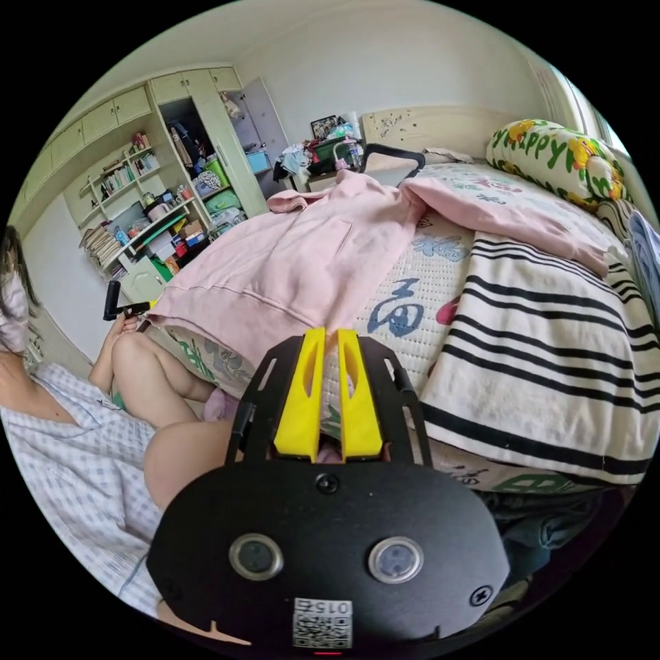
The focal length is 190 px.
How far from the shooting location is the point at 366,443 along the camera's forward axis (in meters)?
0.060

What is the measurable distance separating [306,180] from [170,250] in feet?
5.632

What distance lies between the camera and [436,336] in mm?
163

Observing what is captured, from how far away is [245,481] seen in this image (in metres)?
0.043

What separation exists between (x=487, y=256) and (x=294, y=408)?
0.882ft

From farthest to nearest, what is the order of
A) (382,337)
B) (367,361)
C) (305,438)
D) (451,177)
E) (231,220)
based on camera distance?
1. (231,220)
2. (451,177)
3. (382,337)
4. (367,361)
5. (305,438)

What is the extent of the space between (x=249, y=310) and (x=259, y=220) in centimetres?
54.0

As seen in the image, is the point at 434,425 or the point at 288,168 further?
the point at 288,168

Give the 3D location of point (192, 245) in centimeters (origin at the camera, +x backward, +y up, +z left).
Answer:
(-169.9, 98.5, 154.6)

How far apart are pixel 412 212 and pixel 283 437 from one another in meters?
0.414

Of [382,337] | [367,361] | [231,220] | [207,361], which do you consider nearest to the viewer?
[367,361]

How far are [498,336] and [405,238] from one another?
205mm

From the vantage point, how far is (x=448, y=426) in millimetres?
126

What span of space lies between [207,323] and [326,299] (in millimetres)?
190

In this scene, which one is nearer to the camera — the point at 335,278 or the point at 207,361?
the point at 335,278

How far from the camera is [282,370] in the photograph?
0.089m

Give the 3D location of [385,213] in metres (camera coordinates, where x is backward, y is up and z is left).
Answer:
(-0.344, 0.248, -0.111)

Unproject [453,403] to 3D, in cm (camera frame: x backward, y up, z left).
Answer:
(-13.1, -5.5, -9.7)

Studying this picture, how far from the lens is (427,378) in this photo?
15.3 centimetres

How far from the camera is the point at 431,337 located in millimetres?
165

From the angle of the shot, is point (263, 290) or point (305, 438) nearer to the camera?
point (305, 438)

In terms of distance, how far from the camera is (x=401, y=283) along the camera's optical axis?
0.711ft

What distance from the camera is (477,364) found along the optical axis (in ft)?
0.440
